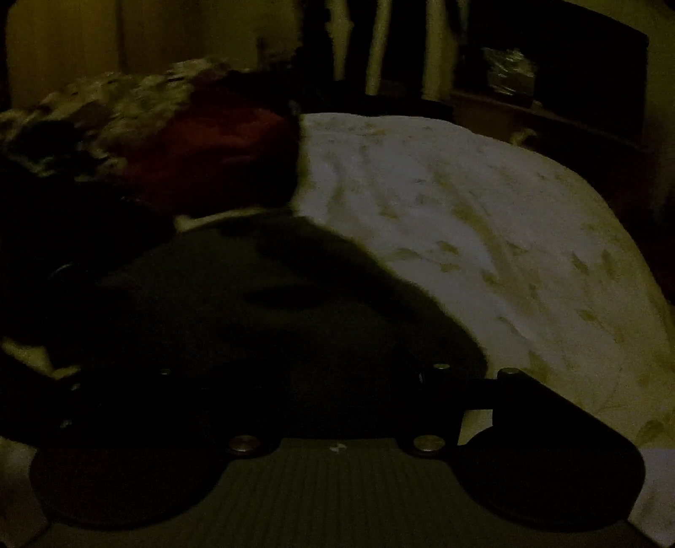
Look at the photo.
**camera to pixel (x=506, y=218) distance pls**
Around 44.0 centimeters

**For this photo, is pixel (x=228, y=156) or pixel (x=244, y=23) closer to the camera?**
Pixel (x=228, y=156)

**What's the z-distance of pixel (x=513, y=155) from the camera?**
Around 68.4 centimeters

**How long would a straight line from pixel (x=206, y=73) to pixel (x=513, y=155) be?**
Around 76.1 centimeters

